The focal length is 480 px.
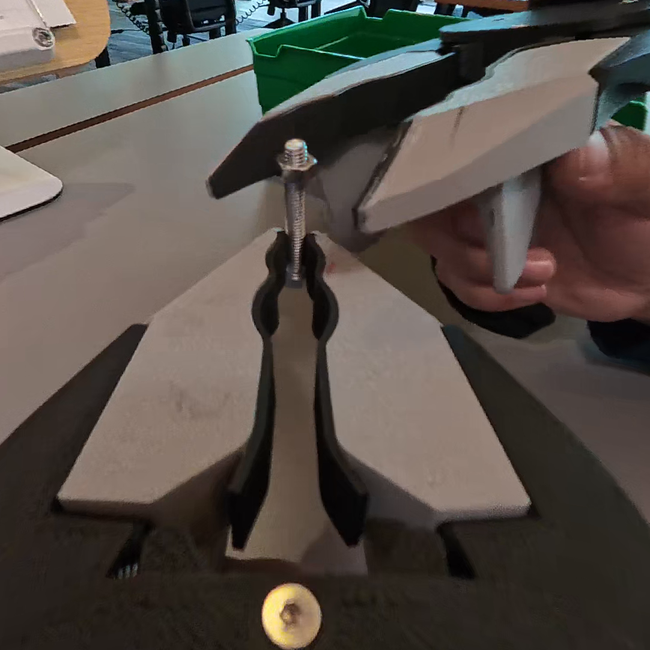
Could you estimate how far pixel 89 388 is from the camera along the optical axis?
0.263 feet

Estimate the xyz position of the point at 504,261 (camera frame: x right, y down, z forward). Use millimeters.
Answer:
(47, -18, 130)

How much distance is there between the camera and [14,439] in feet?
0.23

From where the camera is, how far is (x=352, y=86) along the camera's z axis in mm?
139

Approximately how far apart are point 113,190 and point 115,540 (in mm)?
377

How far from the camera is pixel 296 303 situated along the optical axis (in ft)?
0.94

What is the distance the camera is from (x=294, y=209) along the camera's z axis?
13.0cm

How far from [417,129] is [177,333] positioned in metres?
0.06

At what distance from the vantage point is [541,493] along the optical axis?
70 mm

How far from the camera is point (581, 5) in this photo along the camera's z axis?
0.17m

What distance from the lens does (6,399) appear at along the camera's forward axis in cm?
22.3

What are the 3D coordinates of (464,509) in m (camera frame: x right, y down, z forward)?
(0.018, 0.024, 0.068)

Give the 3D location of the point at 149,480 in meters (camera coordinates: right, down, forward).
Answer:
(-0.025, 0.021, 0.068)

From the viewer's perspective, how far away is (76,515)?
0.06 metres
